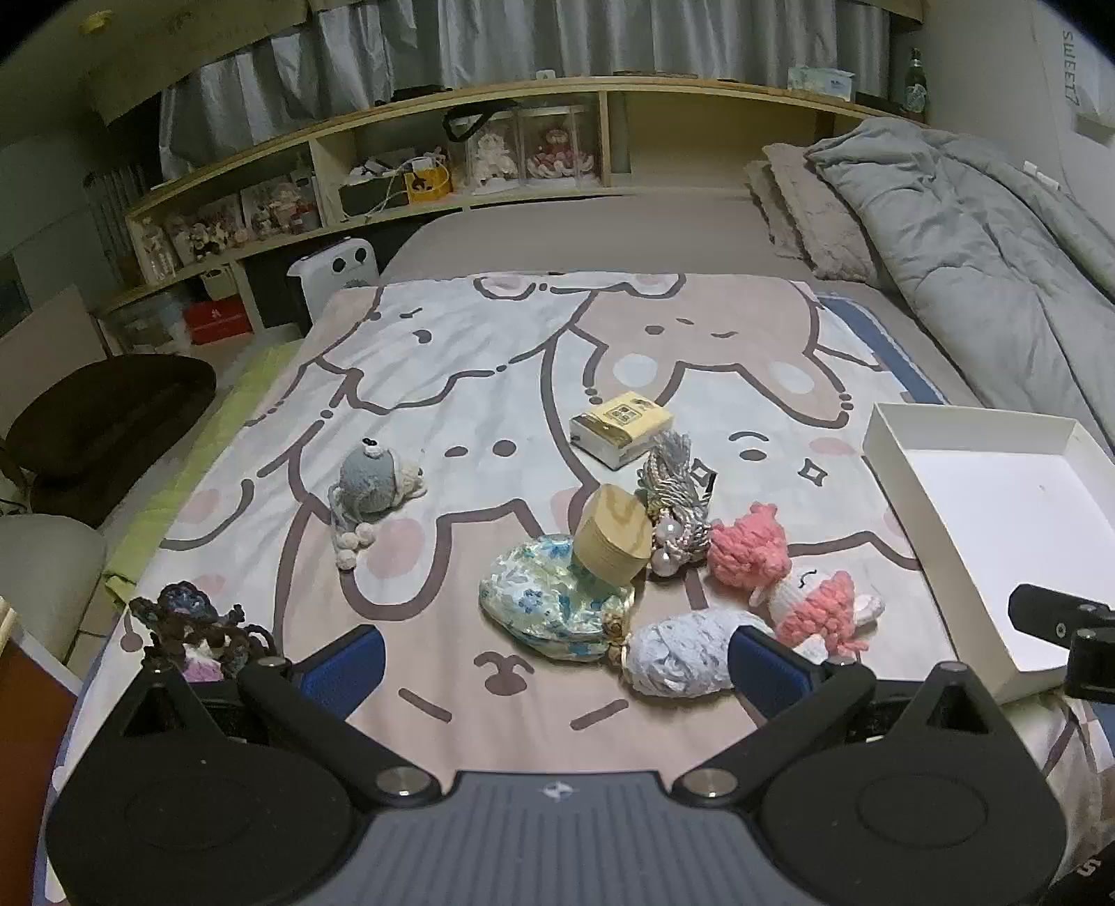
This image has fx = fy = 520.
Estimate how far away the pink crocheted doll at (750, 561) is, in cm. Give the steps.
True size ≈ 4.5 cm
Opposite edges: (737, 518), (758, 587)
Size in pixels = √((758 - 737)² + (587 - 518)²) = 72 px
Depth = focal length · true size / size in pixels = 520 · 4.5 / 72 = 32.5 cm
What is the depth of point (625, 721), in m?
0.27
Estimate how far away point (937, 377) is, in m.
0.53
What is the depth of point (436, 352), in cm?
57.0
